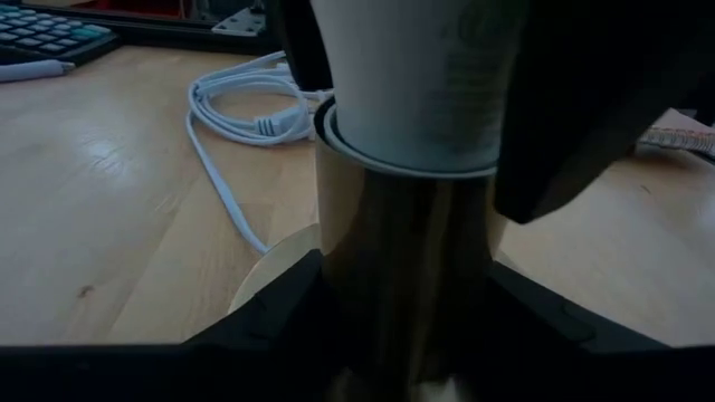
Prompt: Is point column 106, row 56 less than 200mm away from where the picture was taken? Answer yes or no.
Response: no

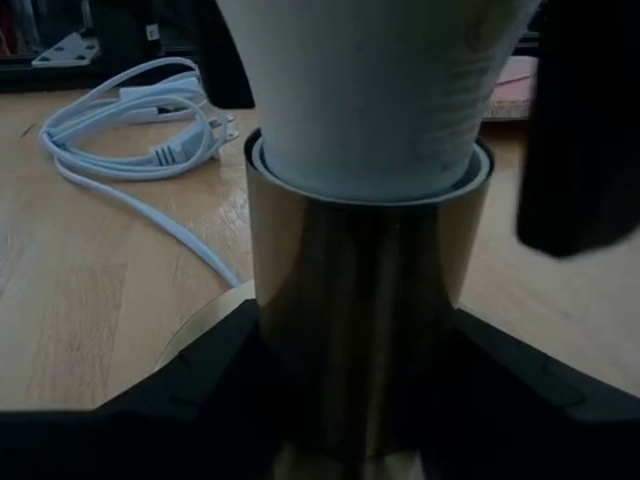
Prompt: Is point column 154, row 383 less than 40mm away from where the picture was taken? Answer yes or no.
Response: no

